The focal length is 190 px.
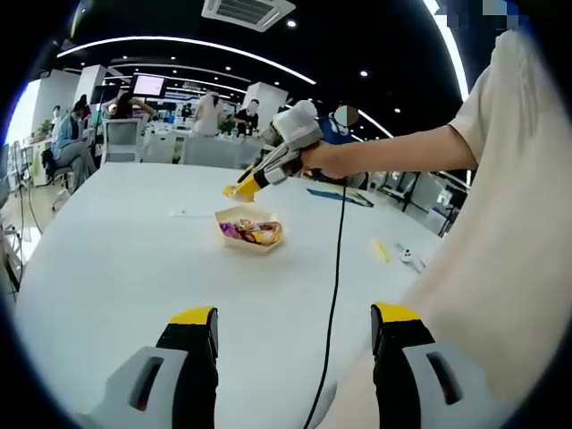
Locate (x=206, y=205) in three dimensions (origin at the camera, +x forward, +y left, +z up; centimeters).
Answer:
(60.4, 28.9, 4.9)

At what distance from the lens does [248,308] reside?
1.005 feet

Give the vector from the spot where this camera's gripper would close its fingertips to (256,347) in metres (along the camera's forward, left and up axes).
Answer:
(0.117, 0.052, -0.147)

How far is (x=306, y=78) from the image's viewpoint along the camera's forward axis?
3373mm

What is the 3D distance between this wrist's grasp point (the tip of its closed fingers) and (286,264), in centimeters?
34.0

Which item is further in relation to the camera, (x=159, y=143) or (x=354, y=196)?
(x=159, y=143)

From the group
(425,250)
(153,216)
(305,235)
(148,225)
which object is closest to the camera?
(148,225)

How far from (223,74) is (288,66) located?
8.523ft

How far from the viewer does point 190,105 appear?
490.4cm

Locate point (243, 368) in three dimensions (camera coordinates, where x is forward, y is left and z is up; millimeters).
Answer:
(200, 68, -211)

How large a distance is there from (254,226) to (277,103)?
19.463 ft

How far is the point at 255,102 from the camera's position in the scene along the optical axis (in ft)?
10.784

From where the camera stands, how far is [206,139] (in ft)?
3.618

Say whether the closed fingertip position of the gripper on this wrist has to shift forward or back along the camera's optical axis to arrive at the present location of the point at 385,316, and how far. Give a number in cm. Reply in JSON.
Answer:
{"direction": "back", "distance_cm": 3.9}

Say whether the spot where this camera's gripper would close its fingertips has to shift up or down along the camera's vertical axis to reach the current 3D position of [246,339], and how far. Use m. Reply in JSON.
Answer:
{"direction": "down", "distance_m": 0.138}

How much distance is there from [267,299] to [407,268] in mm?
575

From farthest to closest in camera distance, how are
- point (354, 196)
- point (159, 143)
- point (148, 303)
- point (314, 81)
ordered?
1. point (314, 81)
2. point (159, 143)
3. point (354, 196)
4. point (148, 303)

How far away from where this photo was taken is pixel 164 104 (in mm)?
4552

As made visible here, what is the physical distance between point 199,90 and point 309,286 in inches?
279.77

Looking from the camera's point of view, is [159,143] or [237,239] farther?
[159,143]

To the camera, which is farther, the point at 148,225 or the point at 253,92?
the point at 253,92

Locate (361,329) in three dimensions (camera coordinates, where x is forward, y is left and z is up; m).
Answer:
(0.324, -0.145, -0.227)

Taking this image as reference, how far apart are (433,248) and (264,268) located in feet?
3.849

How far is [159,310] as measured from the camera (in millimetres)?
227

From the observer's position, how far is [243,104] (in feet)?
17.398

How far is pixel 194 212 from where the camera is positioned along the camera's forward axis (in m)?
0.533

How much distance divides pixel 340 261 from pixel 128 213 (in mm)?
652
